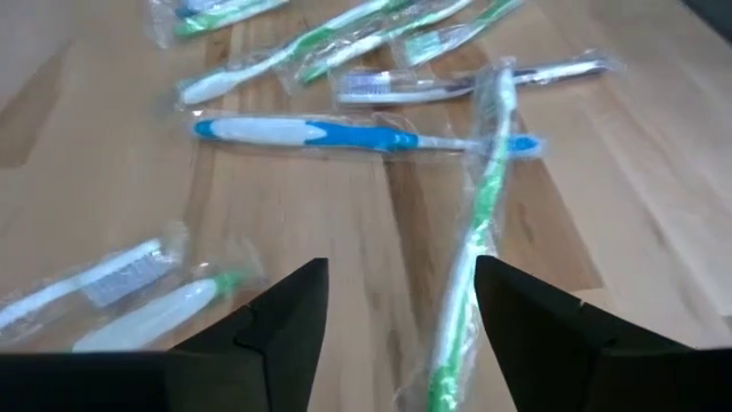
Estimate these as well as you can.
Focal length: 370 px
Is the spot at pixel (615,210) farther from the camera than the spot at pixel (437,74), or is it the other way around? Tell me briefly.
It's the spot at pixel (437,74).

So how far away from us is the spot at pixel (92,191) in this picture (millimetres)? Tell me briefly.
About 176 mm.

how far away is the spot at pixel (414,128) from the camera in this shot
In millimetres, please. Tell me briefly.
Depth: 208 mm.

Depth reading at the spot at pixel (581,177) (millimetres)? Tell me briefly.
Approximately 194 mm.

